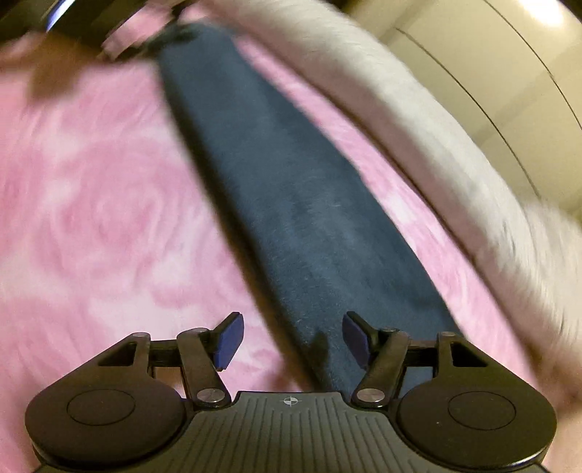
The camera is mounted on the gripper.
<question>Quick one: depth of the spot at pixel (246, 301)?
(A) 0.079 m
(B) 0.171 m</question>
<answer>B</answer>
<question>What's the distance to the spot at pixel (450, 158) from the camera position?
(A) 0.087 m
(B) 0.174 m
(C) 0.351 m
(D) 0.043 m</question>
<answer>C</answer>
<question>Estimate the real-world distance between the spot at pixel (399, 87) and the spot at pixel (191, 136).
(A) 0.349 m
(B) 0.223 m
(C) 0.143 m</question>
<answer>A</answer>
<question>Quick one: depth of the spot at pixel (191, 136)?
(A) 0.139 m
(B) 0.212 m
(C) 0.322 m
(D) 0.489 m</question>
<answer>B</answer>
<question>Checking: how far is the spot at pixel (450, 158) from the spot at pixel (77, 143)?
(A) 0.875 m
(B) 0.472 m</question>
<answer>B</answer>
